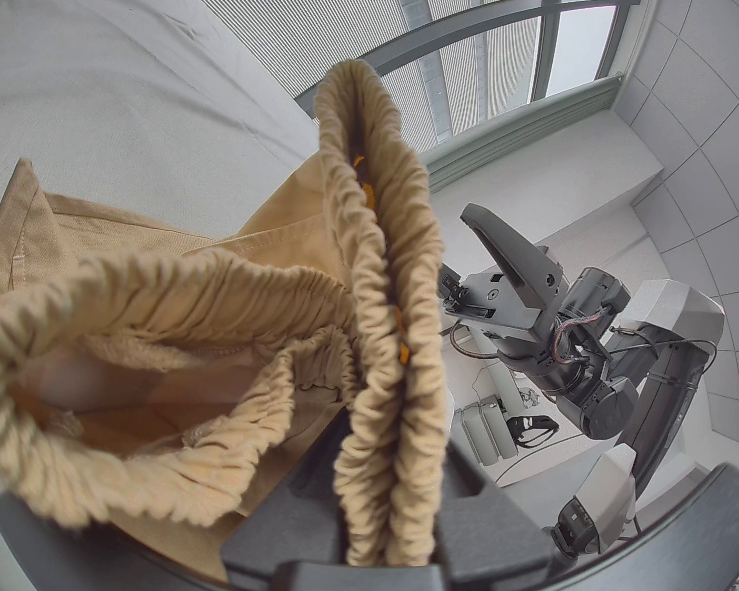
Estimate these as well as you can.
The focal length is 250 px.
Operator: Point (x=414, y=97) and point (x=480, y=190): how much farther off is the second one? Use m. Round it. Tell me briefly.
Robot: Roughly 0.6 meters.
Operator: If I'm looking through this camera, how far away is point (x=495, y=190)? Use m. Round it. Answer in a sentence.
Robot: The depth is 1.7 meters.
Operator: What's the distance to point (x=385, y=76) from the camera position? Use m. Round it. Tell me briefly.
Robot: 0.9 meters from the camera.
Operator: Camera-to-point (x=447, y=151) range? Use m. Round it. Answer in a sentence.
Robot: The camera is 1.5 meters from point (x=447, y=151).
